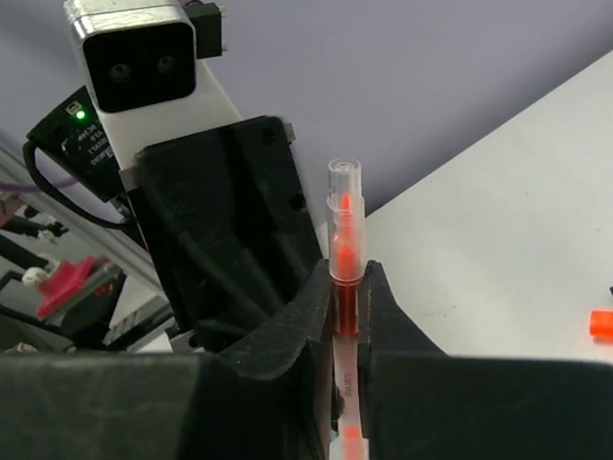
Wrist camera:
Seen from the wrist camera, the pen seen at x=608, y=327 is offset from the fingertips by 22.3 cm to the right.
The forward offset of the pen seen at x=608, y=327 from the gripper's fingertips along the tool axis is 10.7 cm.
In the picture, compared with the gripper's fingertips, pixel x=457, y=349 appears lower.
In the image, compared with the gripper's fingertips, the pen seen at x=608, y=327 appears lower.
